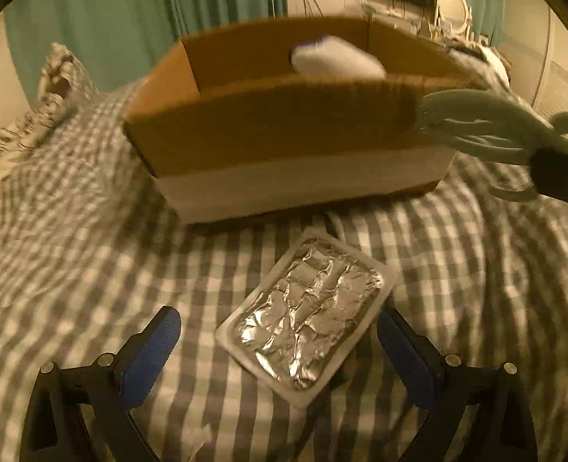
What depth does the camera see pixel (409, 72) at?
Its depth is about 166 mm.

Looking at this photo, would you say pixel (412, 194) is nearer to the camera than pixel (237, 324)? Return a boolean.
False

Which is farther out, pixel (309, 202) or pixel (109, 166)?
That would be pixel (109, 166).

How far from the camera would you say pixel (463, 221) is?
The depth is 148 mm.

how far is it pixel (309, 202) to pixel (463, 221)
It comes to 123 mm.

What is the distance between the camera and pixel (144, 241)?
Roughly 159 mm from the viewpoint.

